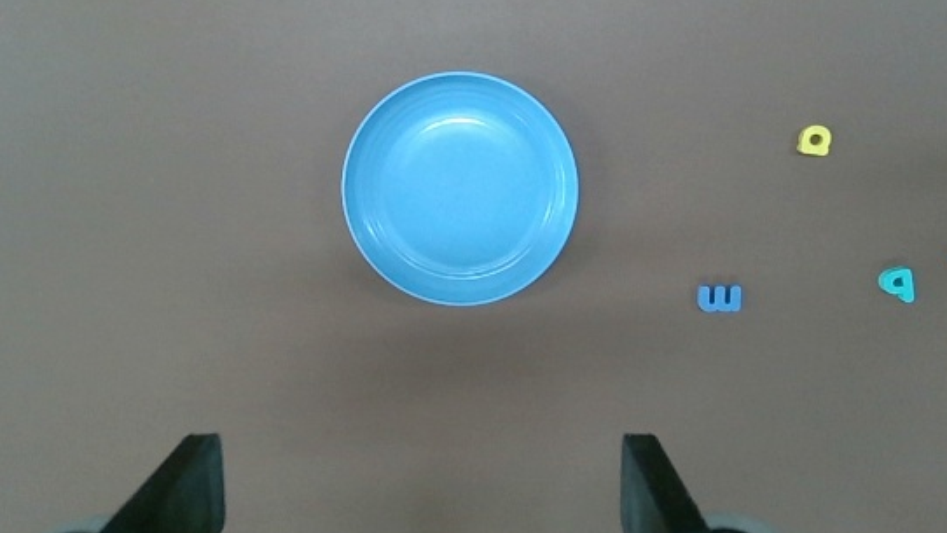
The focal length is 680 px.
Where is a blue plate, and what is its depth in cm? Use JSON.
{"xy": [460, 189], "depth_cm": 58.5}
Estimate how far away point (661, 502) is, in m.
0.119
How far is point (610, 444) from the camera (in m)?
0.622
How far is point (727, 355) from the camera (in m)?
0.608
